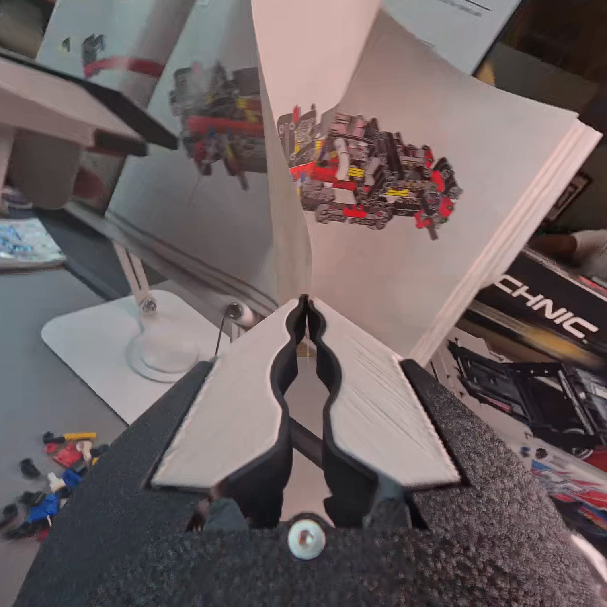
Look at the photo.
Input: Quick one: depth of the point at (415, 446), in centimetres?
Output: About 6.8cm from the camera.
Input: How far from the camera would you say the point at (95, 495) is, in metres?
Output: Maybe 0.059m.
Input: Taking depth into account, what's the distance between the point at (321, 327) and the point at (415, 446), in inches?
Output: roughly 2.2in
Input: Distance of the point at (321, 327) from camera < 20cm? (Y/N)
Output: Y
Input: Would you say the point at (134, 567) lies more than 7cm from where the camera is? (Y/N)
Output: N
